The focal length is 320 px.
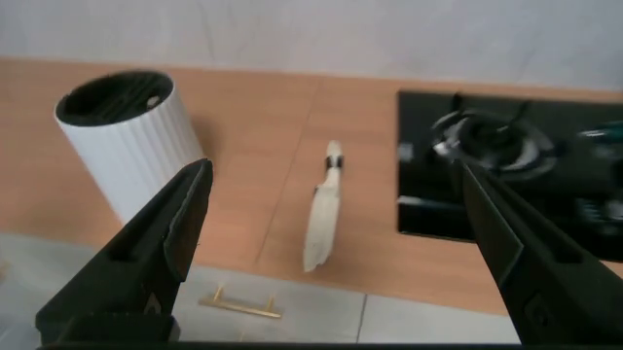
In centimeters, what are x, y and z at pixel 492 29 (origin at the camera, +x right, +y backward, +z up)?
(39.2, -68.1, 31.1)

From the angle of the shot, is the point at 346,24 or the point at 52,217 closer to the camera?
the point at 52,217

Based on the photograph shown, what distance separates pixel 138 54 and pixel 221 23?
28.4 cm

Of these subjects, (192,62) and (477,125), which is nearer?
(477,125)

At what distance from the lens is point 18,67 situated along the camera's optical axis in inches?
33.20

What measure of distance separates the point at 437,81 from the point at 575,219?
43.5 cm

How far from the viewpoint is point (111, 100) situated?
44.5 centimetres

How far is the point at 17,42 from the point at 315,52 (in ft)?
2.917

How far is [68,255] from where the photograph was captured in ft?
1.643

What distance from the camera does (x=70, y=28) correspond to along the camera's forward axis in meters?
0.861

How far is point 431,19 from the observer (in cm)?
68.8

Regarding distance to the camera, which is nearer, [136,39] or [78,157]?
[78,157]

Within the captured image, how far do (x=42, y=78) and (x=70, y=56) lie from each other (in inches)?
7.17

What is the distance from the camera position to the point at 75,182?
51.8 centimetres

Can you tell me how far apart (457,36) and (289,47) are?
1.270ft

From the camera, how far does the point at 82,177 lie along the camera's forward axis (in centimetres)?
52.5

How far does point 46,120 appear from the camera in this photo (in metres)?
0.654

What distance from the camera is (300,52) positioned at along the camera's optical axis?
0.793 m

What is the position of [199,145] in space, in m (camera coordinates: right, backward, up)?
(-0.187, -0.535, 0.048)

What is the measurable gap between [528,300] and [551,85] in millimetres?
871

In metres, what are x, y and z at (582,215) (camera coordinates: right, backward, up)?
(0.411, -0.475, -0.063)
